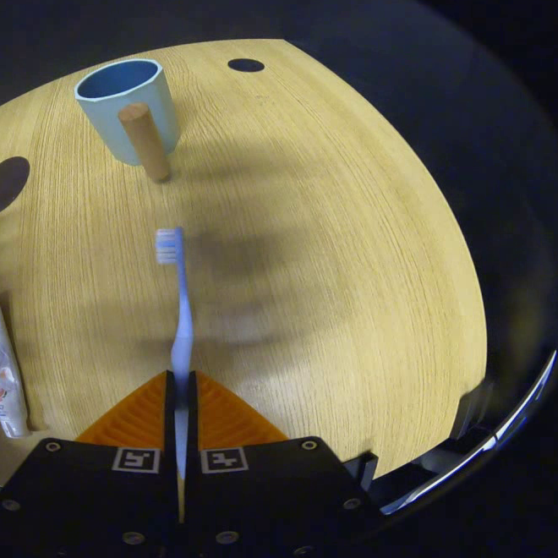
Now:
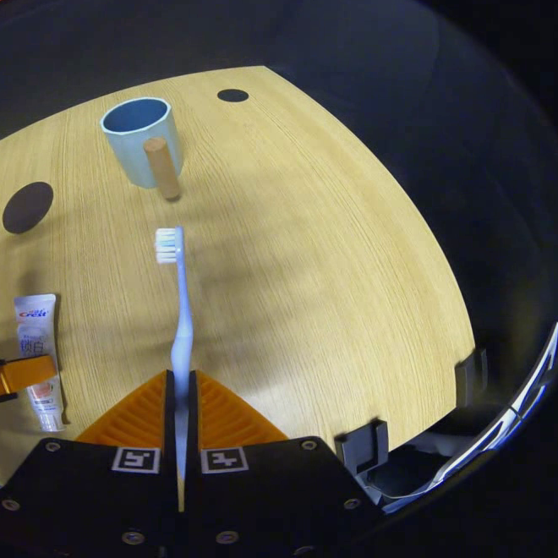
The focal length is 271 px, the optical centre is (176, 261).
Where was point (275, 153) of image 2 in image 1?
[290, 129]
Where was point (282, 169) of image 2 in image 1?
[298, 148]
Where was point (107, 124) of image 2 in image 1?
[82, 90]
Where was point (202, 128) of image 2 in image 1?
[206, 97]
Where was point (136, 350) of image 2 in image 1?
[107, 359]
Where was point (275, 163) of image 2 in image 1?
[290, 140]
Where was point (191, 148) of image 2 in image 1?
[191, 119]
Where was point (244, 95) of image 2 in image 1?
[260, 66]
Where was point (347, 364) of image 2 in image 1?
[353, 391]
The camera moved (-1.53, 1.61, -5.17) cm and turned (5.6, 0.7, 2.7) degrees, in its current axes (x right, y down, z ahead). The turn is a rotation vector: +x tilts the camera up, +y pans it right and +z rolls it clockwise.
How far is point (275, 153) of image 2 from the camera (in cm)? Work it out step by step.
Match in image 1: (290, 129)
Lens distortion: too large to triangulate
Estimated depth ~ 30.9 cm
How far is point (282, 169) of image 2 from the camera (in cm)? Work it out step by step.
Match in image 1: (298, 148)
Lens distortion: too large to triangulate
Estimated depth ~ 29.7 cm
